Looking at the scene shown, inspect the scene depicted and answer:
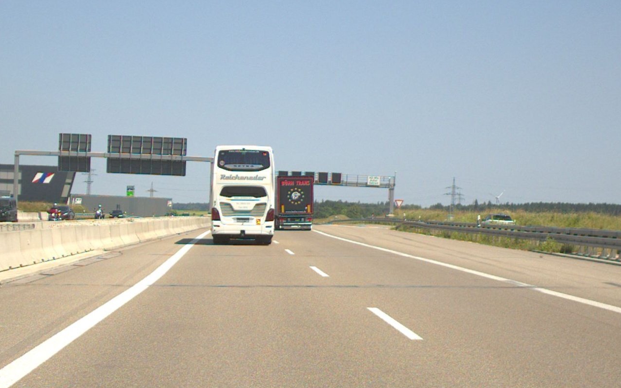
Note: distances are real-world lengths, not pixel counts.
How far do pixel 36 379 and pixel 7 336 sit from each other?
4.84 metres

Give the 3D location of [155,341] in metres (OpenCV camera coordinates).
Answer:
(-1.74, 1.66, 18.83)

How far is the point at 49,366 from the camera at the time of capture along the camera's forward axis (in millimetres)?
15841

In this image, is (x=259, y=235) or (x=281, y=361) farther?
(x=259, y=235)

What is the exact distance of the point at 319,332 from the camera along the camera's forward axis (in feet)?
66.0

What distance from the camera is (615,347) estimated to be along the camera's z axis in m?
18.8

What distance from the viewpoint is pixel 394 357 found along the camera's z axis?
56.0 feet

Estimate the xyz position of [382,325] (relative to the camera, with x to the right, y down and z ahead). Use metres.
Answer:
(0.94, 1.70, 21.68)

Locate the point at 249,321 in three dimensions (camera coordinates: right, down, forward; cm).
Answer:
(-81, 168, 2209)

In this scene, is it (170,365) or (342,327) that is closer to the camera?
(170,365)

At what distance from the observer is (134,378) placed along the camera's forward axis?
1484 centimetres

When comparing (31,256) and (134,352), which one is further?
(31,256)

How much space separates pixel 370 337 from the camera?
1968 cm

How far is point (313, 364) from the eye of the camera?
53.5ft

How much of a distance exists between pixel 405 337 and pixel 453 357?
8.50 ft

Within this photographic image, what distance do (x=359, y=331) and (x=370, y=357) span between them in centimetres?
356

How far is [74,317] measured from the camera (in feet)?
73.4

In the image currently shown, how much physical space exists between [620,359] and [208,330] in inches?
214

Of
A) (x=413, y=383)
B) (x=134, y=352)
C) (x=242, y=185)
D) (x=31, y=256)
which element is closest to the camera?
(x=413, y=383)

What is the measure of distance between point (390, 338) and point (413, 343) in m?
0.63

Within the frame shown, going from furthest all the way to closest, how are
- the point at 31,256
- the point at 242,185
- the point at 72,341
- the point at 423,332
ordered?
the point at 242,185 > the point at 31,256 > the point at 423,332 > the point at 72,341

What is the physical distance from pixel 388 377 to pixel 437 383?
598mm

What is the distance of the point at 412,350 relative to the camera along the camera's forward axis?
58.8 ft
